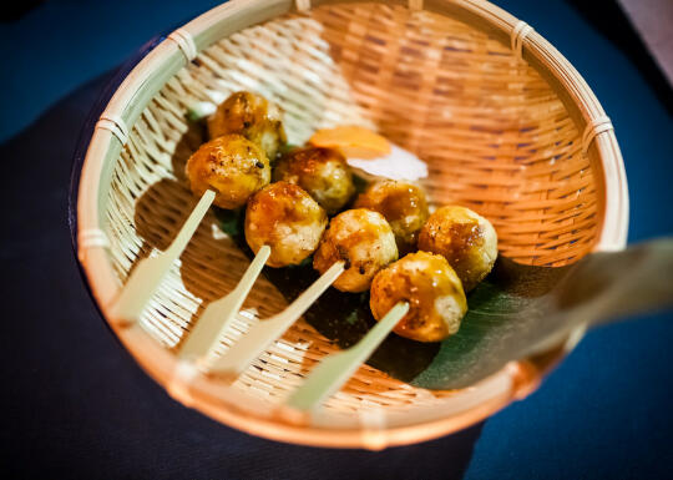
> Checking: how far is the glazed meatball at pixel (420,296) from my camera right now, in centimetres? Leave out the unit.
24.4
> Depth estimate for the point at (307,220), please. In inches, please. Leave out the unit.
10.5
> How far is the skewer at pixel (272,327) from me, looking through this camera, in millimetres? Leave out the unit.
222
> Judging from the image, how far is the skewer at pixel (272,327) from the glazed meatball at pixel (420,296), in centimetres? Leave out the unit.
5.7
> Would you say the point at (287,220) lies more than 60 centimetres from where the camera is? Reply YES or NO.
NO
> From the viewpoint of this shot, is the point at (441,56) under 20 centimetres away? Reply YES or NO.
NO
